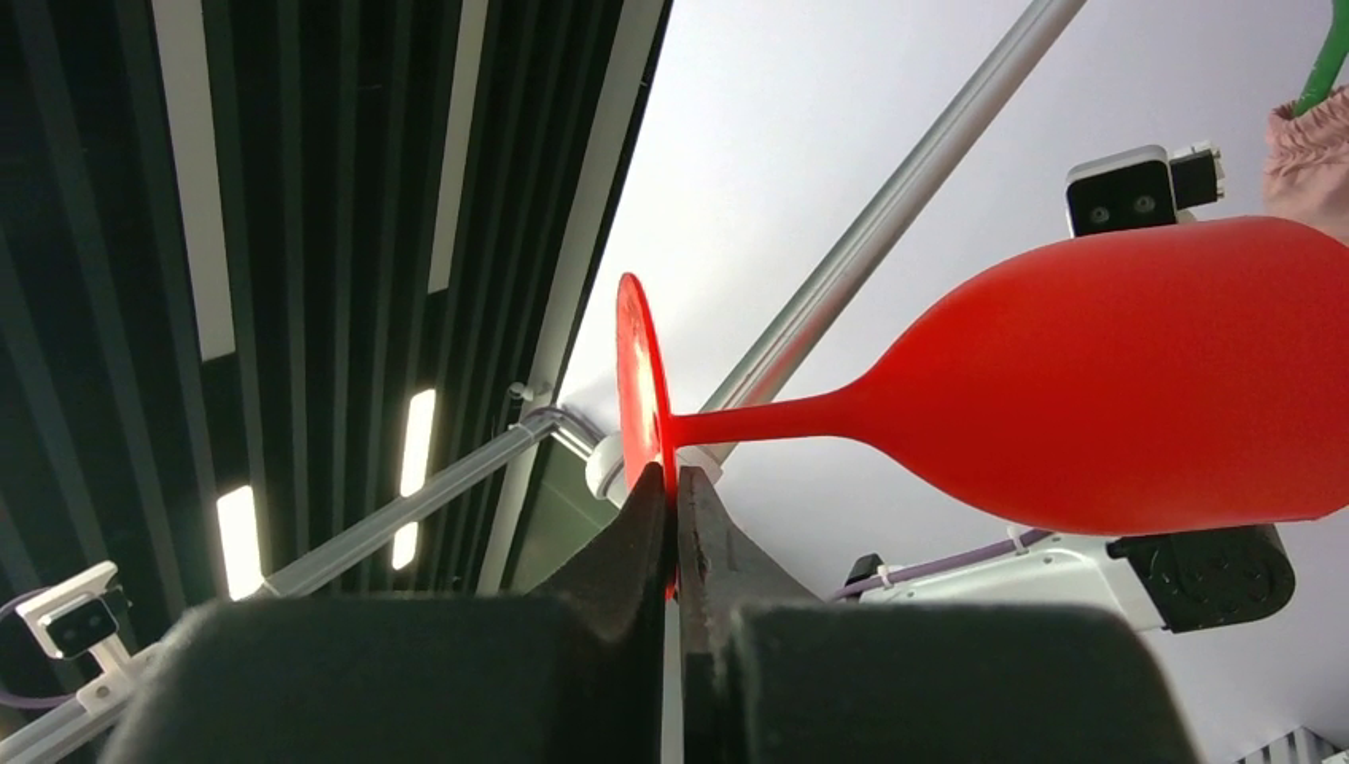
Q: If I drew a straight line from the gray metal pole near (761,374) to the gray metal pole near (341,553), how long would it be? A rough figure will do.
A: It comes to 0.71 m.
